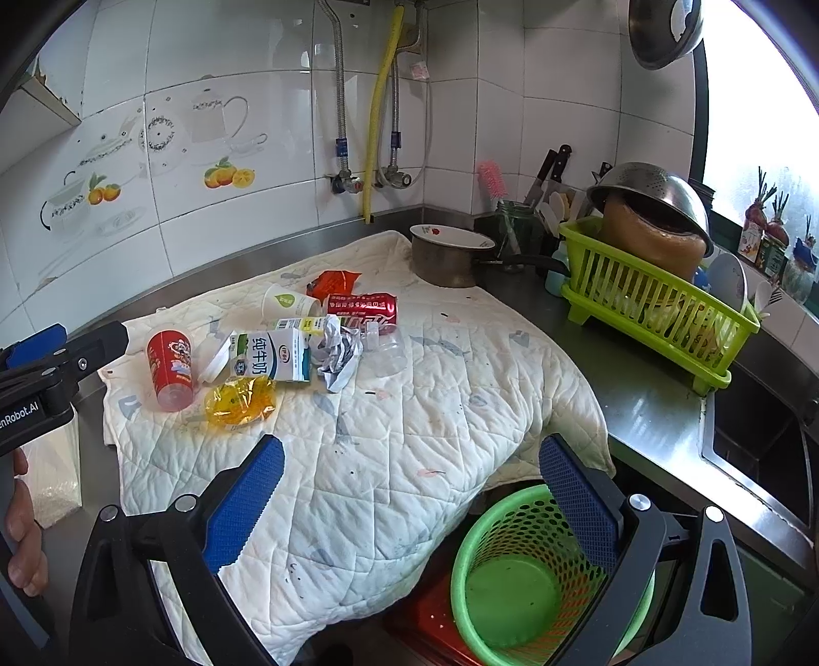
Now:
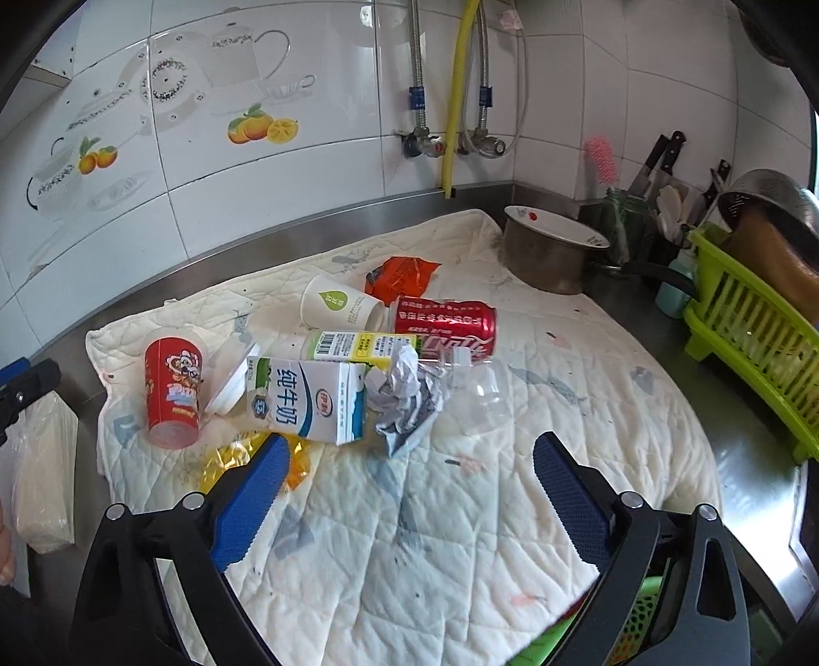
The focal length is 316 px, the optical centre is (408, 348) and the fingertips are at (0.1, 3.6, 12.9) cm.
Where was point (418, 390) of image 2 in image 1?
[341, 341]
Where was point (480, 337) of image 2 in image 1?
[386, 315]
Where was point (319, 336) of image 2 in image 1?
[277, 321]
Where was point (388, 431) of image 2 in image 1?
[325, 372]
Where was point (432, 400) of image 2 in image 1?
[351, 349]
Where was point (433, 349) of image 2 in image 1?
[353, 323]
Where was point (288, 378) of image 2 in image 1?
[260, 343]
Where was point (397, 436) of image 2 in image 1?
[332, 375]
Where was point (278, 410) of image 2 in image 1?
[254, 366]
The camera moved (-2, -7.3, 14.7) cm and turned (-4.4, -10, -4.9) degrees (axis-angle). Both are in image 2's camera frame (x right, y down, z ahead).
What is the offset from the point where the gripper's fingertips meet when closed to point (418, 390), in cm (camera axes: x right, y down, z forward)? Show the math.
Match in image 1: (341, 341)
Lens distortion: small
Corrected for the turn = (341, 341) rotated by (4.4, 10, 4.9) degrees = (399, 314)
Parallax in y = 314 - 390 = -76 px
Pixels from centre = 314 - 348 = -34 px
Depth = (focal length · move down - pixels from centre · move ahead) / parallax = (316 · (-7.3) - (-34) · 14.7) / (-76) = (-2306.8 - (-499.8)) / (-76) = -1807 / (-76) = 23.8 cm
Right of the camera = (x - centre x) · depth / focal length = (418 - 408) · 23.8 / 316 = 0.8 cm
Down from the camera = (y - centre y) · depth / focal length = (390 - 348) · 23.8 / 316 = 3.2 cm
Offset = (right, down, depth) - fingertips = (0.8, 3.2, 23.8) - (0.1, 3.6, 12.9) = (0.7, -0.4, 10.9) cm
Would closing now pinch that exact spot? no
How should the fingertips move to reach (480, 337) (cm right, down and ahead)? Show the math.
Match in image 1: (386, 315)
Lens distortion: small
Corrected for the turn = (386, 315) rotated by (4.4, 10, 4.9) degrees = (445, 291)
Parallax in y = 291 - 337 = -46 px
Pixels from centre = 291 - 348 = -57 px
Depth = (focal length · move down - pixels from centre · move ahead) / parallax = (316 · (-7.3) - (-57) · 14.7) / (-46) = (-2306.8 - (-837.9)) / (-46) = -1468.9 / (-46) = 31.9 cm
Right of the camera ≈ 7.5 cm
Down from the camera ≈ -1.2 cm
Offset = (right, down, depth) - fingertips = (7.5, -1.2, 31.9) - (0.1, 3.6, 12.9) = (7.4, -4.8, 19.0) cm
Would closing now pinch that exact spot? no
